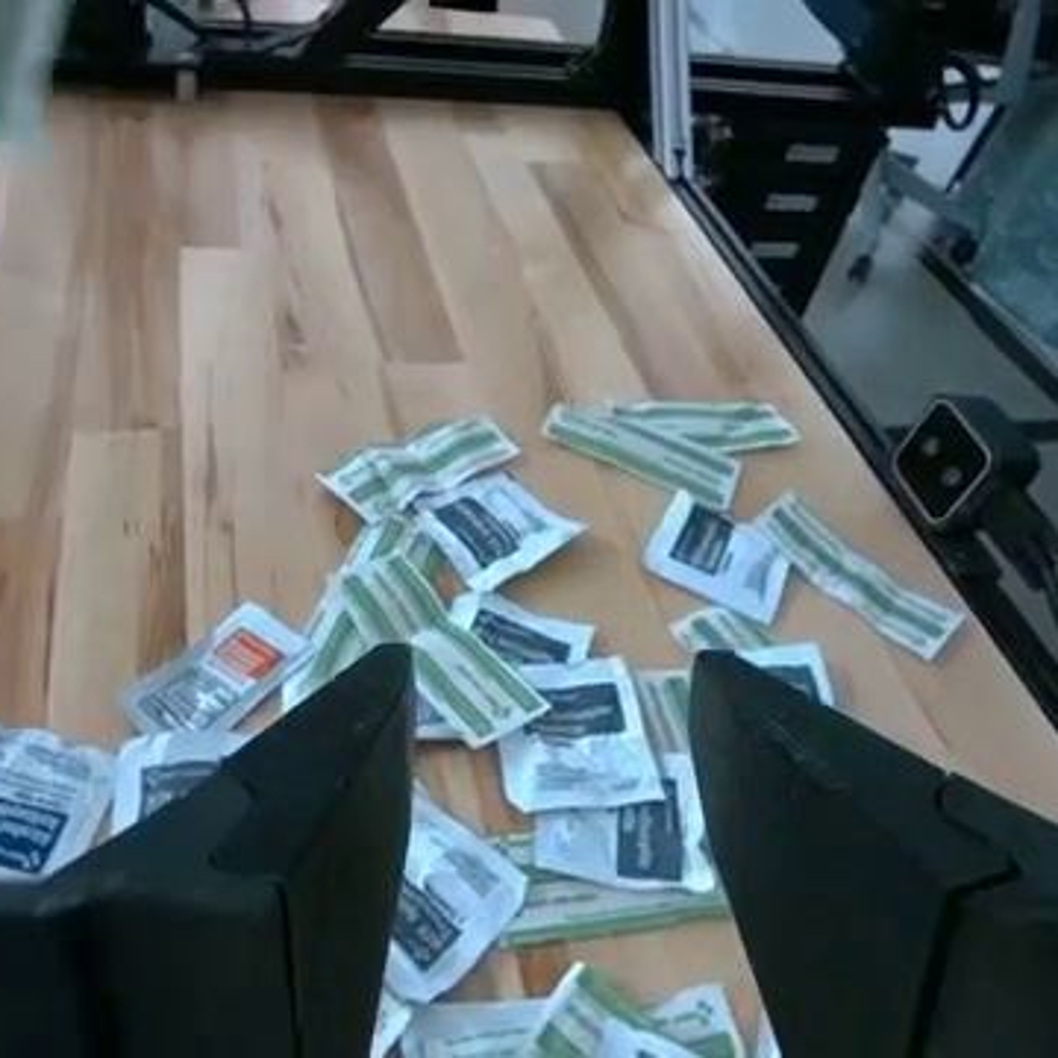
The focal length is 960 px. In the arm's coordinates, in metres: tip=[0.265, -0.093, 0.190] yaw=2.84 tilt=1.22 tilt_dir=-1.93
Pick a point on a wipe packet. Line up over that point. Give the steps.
Wipe packet: at (218, 680)
Spot straight below the gripper: below the picture
Error right in the picture ≈ -0.074 m
Error up in the picture ≈ 0.139 m
Picture right, in the arm's axes = (cos(yaw), sin(yaw)) = (cos(2.84), sin(2.84)) = (-0.955, 0.297)
Picture up, in the arm's axes = (-sin(yaw), cos(yaw)) = (-0.297, -0.955)
Move = error right * picture right + error up * picture up = -0.074 * (-0.955, 0.297) + 0.139 * (-0.297, -0.955) = (0.029, -0.155) m
New position = tip + move = (0.265, -0.093) + (0.029, -0.155) = (0.294, -0.248) m
Distance to move = sqrt(0.029^2 + (-0.155)^2) = 0.158 m
Lined up already (within 0.02 m)? 0.158 >= 0.02, so no
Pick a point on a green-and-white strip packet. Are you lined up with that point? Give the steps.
Green-and-white strip packet: at (648, 454)
Spot straight below the gripper: below the picture
Error right in the picture ≈ 0.090 m
Error up in the picture ≈ 0.284 m
Picture right, in the arm's axes = (cos(yaw), sin(yaw)) = (cos(2.84), sin(2.84)) = (-0.955, 0.297)
Picture up, in the arm's axes = (-sin(yaw), cos(yaw)) = (-0.297, -0.955)
Move = error right * picture right + error up * picture up = 0.090 * (-0.955, 0.297) + 0.284 * (-0.297, -0.955) = (-0.170, -0.244) m
New position = tip + move = (0.265, -0.093) + (-0.170, -0.244) = (0.095, -0.337) m
Distance to move = sqrt((-0.170)^2 + (-0.244)^2) = 0.297 m
Lined up (within 0.02 m)? 0.297 >= 0.02, so no
